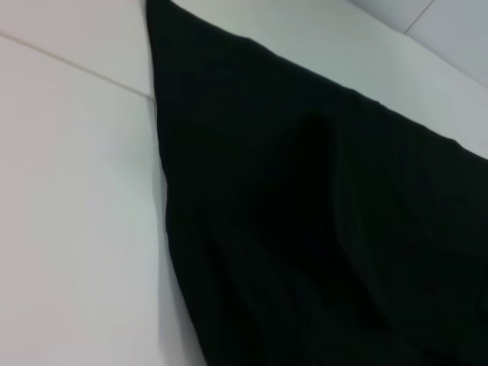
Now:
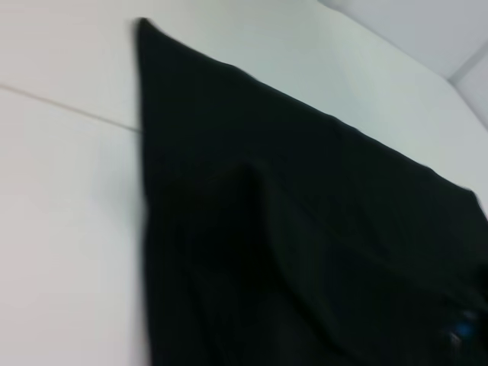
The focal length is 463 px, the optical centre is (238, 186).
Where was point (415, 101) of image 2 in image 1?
[477, 119]
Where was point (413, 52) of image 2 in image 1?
[474, 74]
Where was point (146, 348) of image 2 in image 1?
[182, 326]
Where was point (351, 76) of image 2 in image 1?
[408, 89]
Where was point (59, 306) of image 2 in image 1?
[90, 272]
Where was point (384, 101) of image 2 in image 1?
[444, 115]
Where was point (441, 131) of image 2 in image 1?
out of view
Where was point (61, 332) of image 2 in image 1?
[90, 298]
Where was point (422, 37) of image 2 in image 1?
[483, 58]
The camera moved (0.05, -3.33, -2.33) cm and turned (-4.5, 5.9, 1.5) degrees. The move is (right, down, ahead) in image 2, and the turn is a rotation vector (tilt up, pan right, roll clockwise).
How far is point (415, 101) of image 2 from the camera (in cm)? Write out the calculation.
In image 1: (477, 119)
Lens distortion: small
Corrected for the turn = (477, 119) rotated by (4.5, -5.9, -1.5) degrees = (420, 80)
Shift in y = 80 − 101 = -21 px
Pixels from centre = 80 − 186 = -106 px
Depth = (focal length × move down − pixels from centre × move ahead) ÷ shift = (463 × (-3.33) − (-106) × (-2.33)) ÷ (-21) = (-1541.79 − 246.98) ÷ (-21) = -1788.77 ÷ (-21) = 85.2 cm
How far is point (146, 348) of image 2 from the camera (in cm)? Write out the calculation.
In image 1: (182, 326)
Lens distortion: small
Corrected for the turn = (182, 326) rotated by (4.5, -5.9, -1.5) degrees = (138, 291)
Shift in y = 291 − 348 = -57 px
Pixels from centre = 291 − 186 = 105 px
Depth = (focal length × move down − pixels from centre × move ahead) ÷ shift = (463 × (-3.33) − 105 × (-2.33)) ÷ (-57) = (-1541.79 − (-244.65)) ÷ (-57) = -1297.14 ÷ (-57) = 22.8 cm
